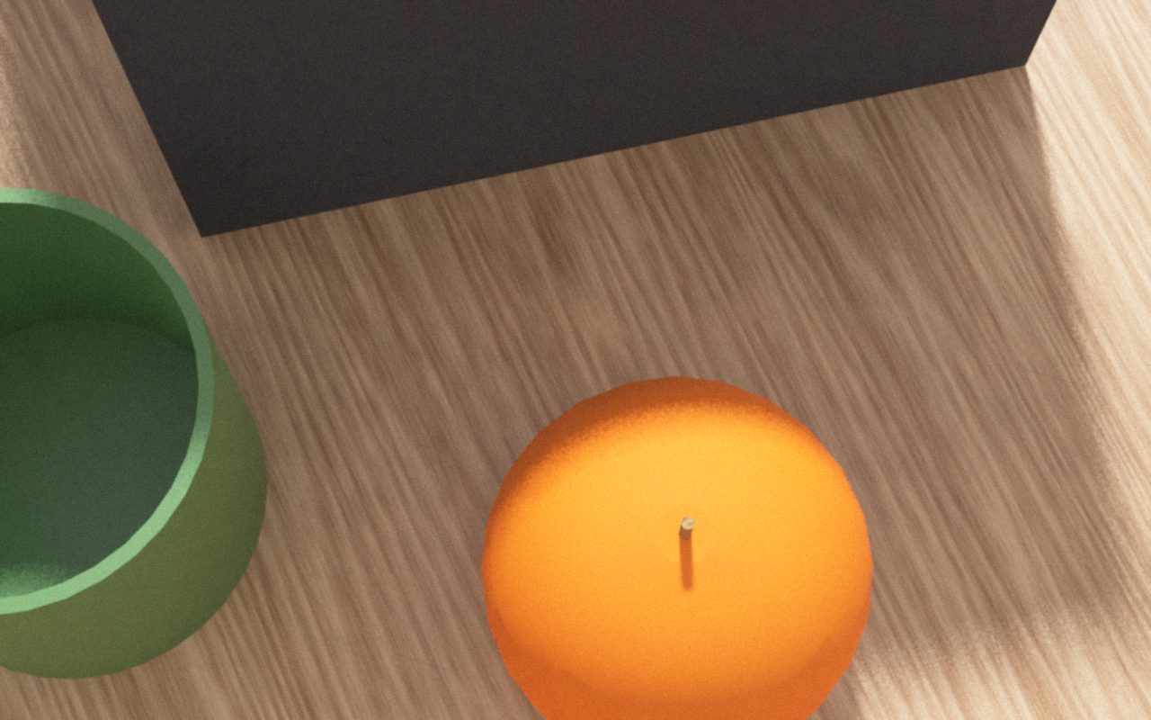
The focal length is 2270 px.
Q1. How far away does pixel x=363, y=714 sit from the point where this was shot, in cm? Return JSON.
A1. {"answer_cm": 50.0}

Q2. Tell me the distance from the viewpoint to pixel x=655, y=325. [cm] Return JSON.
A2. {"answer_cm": 52.6}

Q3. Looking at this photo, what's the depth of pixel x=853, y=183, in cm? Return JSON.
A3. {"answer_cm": 53.6}

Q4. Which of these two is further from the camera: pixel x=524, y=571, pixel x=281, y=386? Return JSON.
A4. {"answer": "pixel x=281, y=386"}

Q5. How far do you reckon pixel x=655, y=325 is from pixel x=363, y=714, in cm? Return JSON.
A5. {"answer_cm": 11.1}

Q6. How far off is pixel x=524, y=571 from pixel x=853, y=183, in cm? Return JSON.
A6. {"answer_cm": 14.3}

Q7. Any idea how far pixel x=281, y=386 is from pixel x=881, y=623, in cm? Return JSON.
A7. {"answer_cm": 14.6}

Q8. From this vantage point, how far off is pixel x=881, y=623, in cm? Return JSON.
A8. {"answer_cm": 50.6}

